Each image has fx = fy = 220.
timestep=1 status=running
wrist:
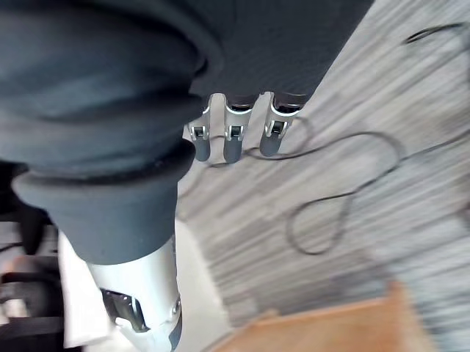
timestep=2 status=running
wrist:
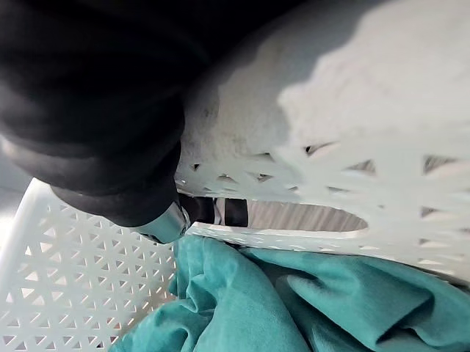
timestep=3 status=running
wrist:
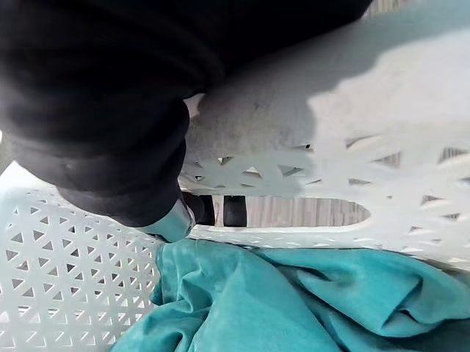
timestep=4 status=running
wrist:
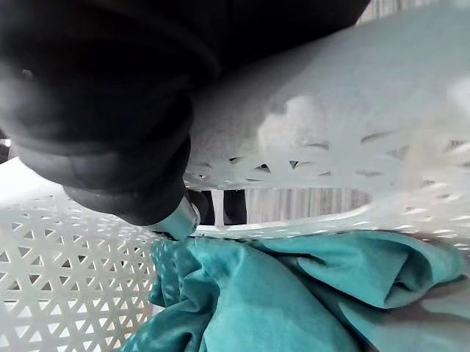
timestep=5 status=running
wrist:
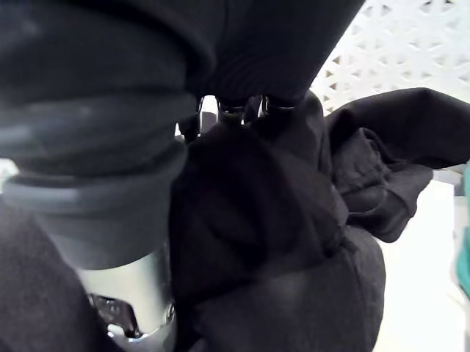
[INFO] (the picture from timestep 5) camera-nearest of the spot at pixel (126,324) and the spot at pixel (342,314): The spot at pixel (126,324).
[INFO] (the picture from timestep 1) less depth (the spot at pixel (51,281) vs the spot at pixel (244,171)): The spot at pixel (244,171).
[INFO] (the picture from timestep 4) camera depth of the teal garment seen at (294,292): 4 inches.
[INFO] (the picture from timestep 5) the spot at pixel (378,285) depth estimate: 5 inches.
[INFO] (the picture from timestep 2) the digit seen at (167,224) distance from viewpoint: 3 inches.
